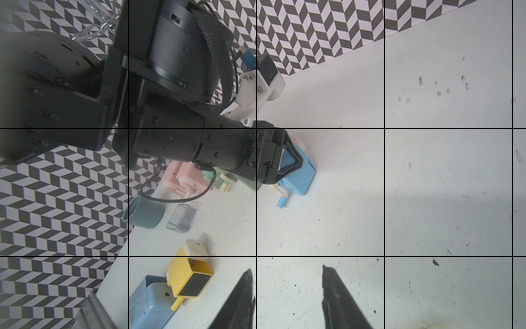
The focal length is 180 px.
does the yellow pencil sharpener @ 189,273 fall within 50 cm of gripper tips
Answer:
yep
